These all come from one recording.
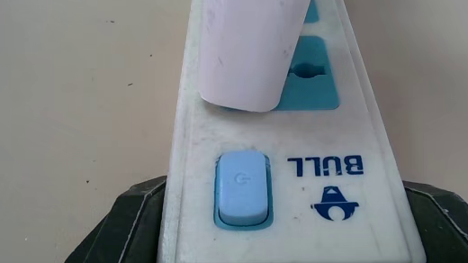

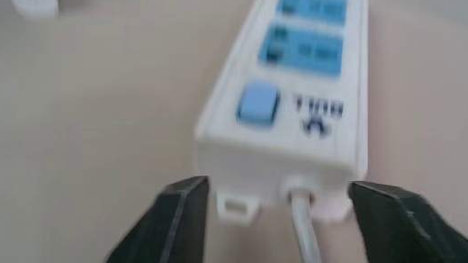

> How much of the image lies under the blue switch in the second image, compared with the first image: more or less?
more
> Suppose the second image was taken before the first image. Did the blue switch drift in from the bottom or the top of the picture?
the top
